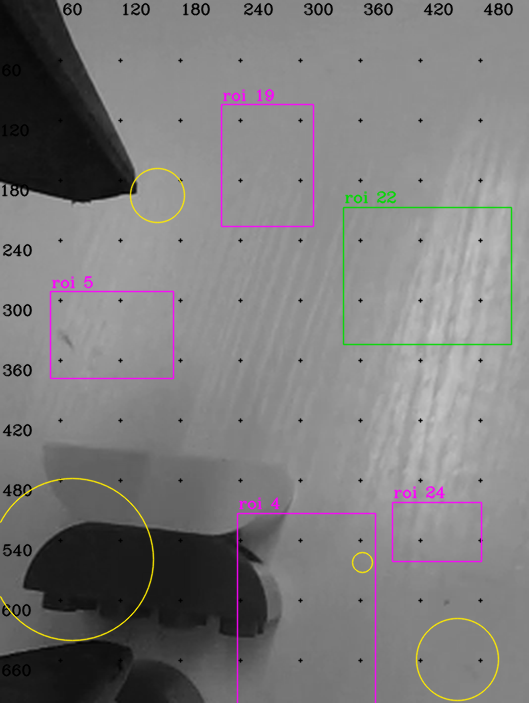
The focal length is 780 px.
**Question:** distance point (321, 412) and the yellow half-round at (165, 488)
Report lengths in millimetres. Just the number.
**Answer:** 55

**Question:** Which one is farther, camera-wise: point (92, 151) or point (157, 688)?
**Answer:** point (157, 688)

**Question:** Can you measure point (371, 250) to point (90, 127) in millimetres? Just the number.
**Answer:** 128

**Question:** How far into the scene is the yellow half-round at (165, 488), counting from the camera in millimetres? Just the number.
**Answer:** 191

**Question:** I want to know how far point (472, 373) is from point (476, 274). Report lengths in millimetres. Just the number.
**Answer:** 29

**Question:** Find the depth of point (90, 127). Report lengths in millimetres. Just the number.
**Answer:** 123

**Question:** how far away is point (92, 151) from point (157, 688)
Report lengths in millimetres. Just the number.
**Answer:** 124

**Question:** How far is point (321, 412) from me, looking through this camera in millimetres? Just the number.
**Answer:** 224

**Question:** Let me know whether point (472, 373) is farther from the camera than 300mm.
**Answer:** no

